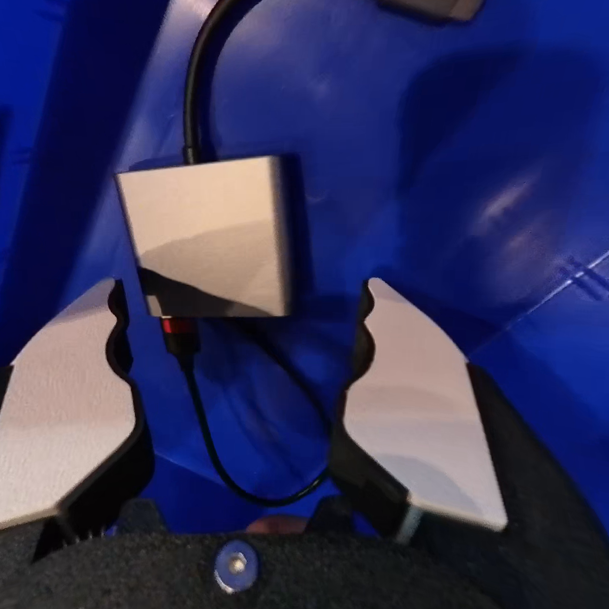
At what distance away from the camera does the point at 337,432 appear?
76 millimetres

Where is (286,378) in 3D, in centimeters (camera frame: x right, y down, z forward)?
(-1.1, 3.5, 18.0)

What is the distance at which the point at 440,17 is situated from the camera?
104 millimetres

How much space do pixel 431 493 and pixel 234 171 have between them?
9.4 cm

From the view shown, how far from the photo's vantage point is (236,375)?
0.589 ft

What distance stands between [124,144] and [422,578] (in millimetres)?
138

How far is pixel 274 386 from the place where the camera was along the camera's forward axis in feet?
0.60

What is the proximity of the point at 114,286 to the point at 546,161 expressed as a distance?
0.454ft

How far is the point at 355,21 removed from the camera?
0.349 feet

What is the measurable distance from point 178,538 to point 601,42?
15.1 centimetres

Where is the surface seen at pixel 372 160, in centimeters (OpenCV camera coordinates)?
(2.0, -4.7, 12.7)

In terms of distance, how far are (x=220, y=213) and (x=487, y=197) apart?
0.09 metres

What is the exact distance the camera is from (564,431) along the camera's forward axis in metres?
0.13

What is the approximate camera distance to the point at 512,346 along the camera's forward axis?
0.15 meters

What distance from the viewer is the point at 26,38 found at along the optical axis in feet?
0.30

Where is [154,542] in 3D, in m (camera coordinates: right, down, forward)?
(-0.021, 0.033, 0.050)

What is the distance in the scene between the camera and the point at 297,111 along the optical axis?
0.12 metres
